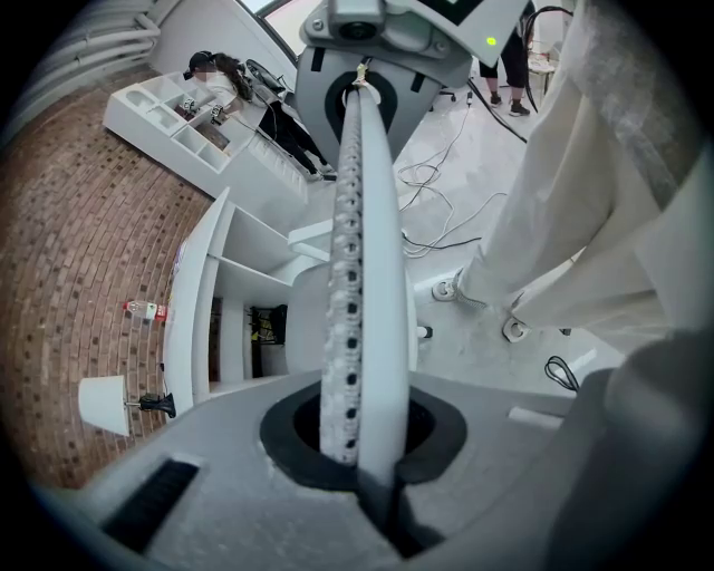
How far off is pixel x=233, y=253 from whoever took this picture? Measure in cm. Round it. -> 98cm
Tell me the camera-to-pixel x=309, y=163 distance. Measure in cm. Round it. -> 146cm
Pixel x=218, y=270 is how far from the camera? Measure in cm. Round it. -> 64cm
